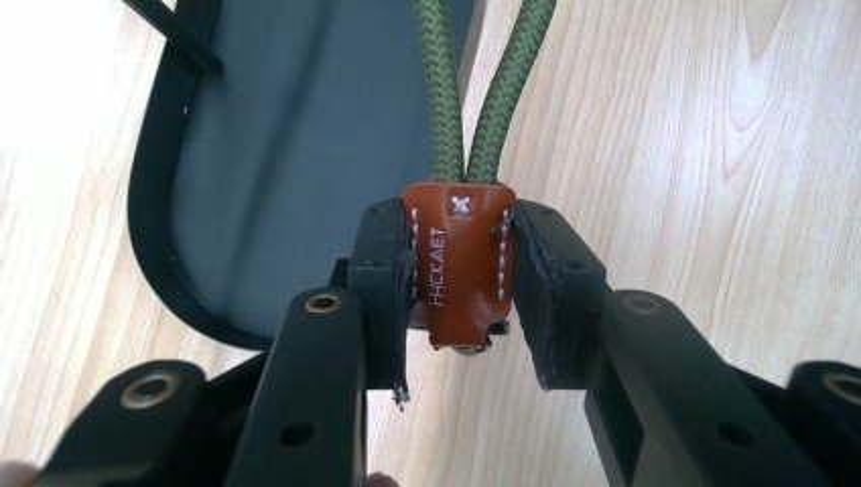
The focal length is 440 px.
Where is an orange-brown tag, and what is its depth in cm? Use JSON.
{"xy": [457, 214], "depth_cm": 9.4}
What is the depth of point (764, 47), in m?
0.257
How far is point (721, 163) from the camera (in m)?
0.255
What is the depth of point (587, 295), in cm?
7.8
